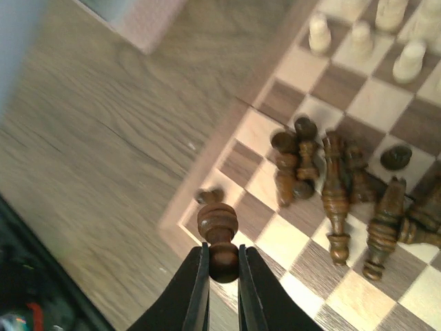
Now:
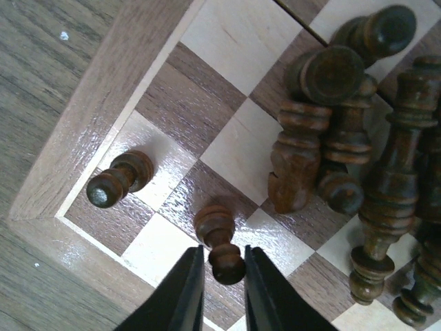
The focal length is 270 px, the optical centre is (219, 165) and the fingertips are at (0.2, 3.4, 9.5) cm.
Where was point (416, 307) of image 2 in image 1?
[371, 264]
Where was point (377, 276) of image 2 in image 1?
[338, 241]
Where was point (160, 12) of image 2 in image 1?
[227, 129]
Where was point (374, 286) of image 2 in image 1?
[339, 250]
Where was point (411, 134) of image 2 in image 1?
[332, 160]
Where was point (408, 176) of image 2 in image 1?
[335, 180]
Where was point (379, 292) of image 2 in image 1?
[344, 255]
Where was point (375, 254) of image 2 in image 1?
[336, 230]
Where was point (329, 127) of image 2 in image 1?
[297, 164]
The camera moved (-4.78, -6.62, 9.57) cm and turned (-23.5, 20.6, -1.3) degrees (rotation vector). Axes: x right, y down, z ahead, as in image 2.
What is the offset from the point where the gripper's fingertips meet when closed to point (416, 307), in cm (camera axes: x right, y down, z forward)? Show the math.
Match in image 1: (371, 264)
Lens distortion: small
With the camera's turn undone = (371, 264) rotated by (23.5, -20.6, 1.3) degrees = (254, 146)
Shift in x = 254 − 416 = -162 px
Pixels from centre = 254 − 219 = 35 px
Depth = (focal length × move right − pixels from centre × move ahead) / shift = (270 × (-4.78) − 35 × 9.57) / (-162) = (-1290.6 − 334.95) / (-162) = -1625.55 / (-162) = 10.0 cm
Right of the camera = (x − centre x) × depth / focal length = (416 − 219) × 10.0 / 270 = 7.3 cm
Down from the camera = (y − centre y) × depth / focal length = (307 − 165) × 10.0 / 270 = 5.3 cm
From the fingertips = (right, down, depth) − fingertips = (7.3, 5.3, 10.0) − (0.2, 3.4, 9.5) = (7.1, 1.9, 0.5) cm
Between the fingers? no
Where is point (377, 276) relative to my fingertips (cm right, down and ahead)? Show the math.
Match in image 1: (338, 241)
Lens distortion: small
With the camera's turn undone = (338, 241) rotated by (23.5, -20.6, 1.3) degrees = (231, 127)
Shift in y = 127 − 276 = -149 px
Pixels from centre = 127 − 165 = -38 px
Depth = (focal length × move down − pixels from centre × move ahead) / shift = (270 × (-6.62) − (-38) × 9.57) / (-149) = (-1787.4 − (-363.66)) / (-149) = -1423.74 / (-149) = 9.6 cm
Right of the camera = (x − centre x) × depth / focal length = (377 − 219) × 9.6 / 270 = 5.6 cm
Down from the camera = (y − centre y) × depth / focal length = (276 − 165) × 9.6 / 270 = 3.9 cm
From the fingertips = (right, down, depth) − fingertips = (5.6, 3.9, 9.6) − (0.2, 3.4, 9.5) = (5.4, 0.5, 0.1) cm
Between the fingers? no
